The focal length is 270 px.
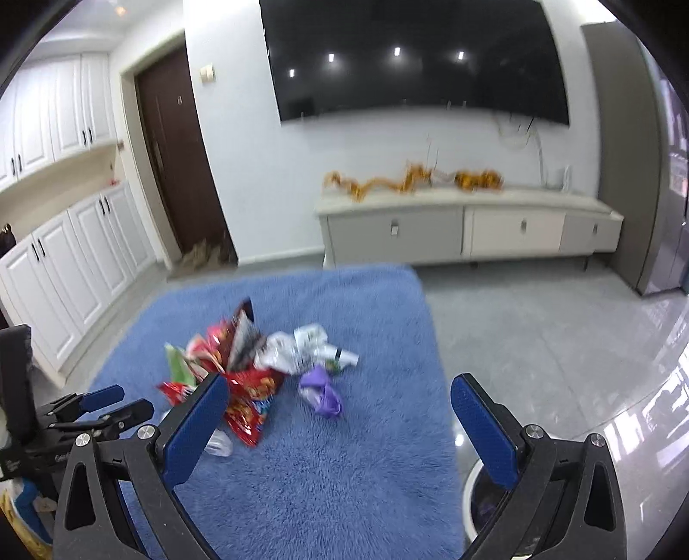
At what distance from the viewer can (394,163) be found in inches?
45.91

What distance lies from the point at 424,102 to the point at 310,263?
1.05 meters

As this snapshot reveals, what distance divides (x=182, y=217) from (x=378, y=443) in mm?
2485

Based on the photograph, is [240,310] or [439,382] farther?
[240,310]

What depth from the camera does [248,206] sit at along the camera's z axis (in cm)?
135.3

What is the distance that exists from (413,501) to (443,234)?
42.48 inches

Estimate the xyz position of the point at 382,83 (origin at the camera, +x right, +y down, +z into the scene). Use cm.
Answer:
(18.7, -96.3, 87.4)

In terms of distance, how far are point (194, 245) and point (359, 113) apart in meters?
1.89

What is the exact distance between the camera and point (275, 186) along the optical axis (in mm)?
1278

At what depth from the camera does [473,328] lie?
3.065ft

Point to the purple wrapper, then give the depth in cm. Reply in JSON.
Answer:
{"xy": [321, 390], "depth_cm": 24.6}

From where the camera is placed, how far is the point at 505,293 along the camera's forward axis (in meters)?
1.05

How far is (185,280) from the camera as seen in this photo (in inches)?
68.29

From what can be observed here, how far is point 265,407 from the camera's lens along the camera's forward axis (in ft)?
0.79

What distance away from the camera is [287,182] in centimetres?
126.4

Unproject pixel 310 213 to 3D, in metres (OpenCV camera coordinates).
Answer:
(-0.160, -0.465, 1.359)

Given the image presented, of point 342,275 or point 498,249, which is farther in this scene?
point 498,249

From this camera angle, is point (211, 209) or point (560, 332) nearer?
point (560, 332)

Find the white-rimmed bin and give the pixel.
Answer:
(482, 508)
